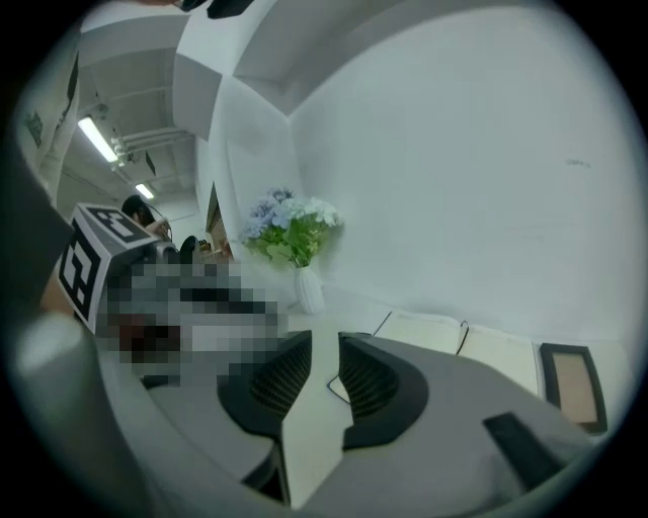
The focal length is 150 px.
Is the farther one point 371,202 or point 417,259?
point 371,202

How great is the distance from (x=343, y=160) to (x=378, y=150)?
3.19 inches

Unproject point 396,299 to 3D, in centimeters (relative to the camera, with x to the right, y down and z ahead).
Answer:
(15.7, 9.2, 31.4)

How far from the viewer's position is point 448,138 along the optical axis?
0.15 m

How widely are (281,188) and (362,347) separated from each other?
330 millimetres

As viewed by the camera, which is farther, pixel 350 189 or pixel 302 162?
pixel 302 162

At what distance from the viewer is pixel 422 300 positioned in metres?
0.27

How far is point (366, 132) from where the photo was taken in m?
0.23

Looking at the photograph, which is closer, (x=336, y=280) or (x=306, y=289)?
(x=306, y=289)

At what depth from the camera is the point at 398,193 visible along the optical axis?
241 millimetres

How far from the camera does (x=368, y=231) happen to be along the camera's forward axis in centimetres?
31.3

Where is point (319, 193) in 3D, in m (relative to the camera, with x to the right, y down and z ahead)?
(-0.015, -0.166, 0.374)

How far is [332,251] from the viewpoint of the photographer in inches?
16.14

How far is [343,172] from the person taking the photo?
30.3 cm

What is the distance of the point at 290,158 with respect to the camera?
1.224 feet

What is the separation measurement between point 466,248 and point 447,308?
11.8 centimetres

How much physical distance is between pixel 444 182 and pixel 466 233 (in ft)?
0.27
